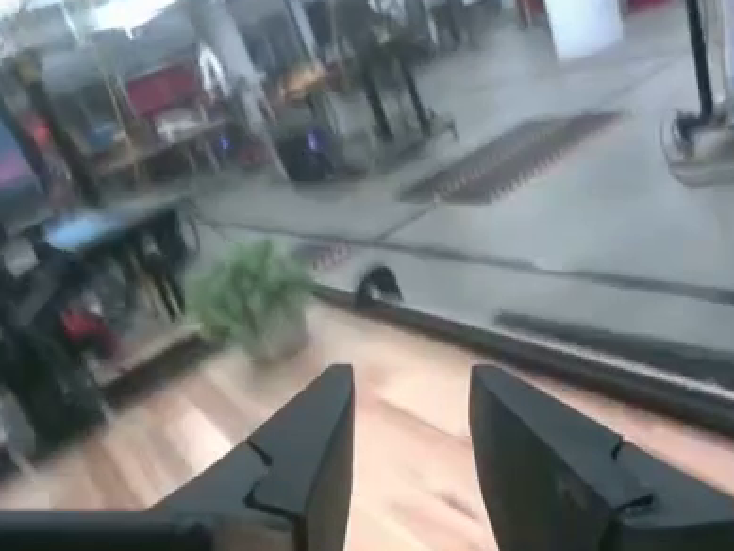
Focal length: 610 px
which is deeper the spot at pixel x=146, y=419 or the spot at pixel x=404, y=455 -> The spot at pixel x=146, y=419.
am i right that the spot at pixel x=406, y=261 is further from camera than the spot at pixel x=661, y=216
(Y/N) -> Y.
How far away does the spot at pixel x=399, y=148 sit from the point where this was shot? A rough figure will do. -> 4.4m.
I'm trying to figure out if the spot at pixel x=140, y=334 or the spot at pixel x=80, y=74 is closer to the camera. Which? -> The spot at pixel x=140, y=334.
In three-dimensional space, how far apart are the spot at pixel x=140, y=334 and the spot at pixel x=146, y=419? A rough figure will do. -> 0.2m.
Measure the spot at pixel x=404, y=455 to the spot at pixel x=80, y=74, straight line. A rough figure will do. -> 1.7m.
